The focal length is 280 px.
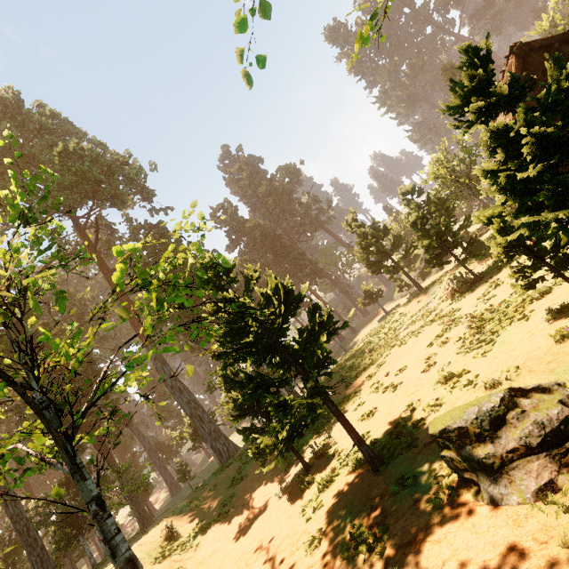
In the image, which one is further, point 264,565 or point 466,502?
point 264,565

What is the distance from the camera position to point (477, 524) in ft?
15.4

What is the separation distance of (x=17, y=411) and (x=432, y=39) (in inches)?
4381

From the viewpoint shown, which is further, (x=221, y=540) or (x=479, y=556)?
(x=221, y=540)

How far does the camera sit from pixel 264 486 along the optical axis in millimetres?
15523

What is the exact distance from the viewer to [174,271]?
29984mm

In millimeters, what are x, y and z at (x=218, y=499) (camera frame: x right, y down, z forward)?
(-4056, 13148, 17422)

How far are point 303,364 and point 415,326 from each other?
14991mm

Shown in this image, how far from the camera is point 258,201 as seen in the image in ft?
213

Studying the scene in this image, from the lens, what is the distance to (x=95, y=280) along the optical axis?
2744 inches

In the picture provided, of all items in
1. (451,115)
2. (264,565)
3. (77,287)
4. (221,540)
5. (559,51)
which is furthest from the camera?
(77,287)

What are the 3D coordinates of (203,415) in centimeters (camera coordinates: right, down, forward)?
(-715, 1152, 2500)

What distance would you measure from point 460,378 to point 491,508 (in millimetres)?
5403

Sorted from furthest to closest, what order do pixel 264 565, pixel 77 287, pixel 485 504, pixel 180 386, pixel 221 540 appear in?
pixel 77 287 > pixel 180 386 > pixel 221 540 > pixel 264 565 > pixel 485 504

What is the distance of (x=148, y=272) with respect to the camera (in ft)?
16.8

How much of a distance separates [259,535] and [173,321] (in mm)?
26316

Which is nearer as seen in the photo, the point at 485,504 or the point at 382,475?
the point at 485,504

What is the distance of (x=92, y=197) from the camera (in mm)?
31562

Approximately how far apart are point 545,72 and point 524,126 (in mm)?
20805

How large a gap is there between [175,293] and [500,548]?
307 inches

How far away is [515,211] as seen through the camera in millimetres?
6258

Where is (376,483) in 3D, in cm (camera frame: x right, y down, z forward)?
(258, 557, 798)

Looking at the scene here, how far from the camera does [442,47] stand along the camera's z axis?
75188 millimetres
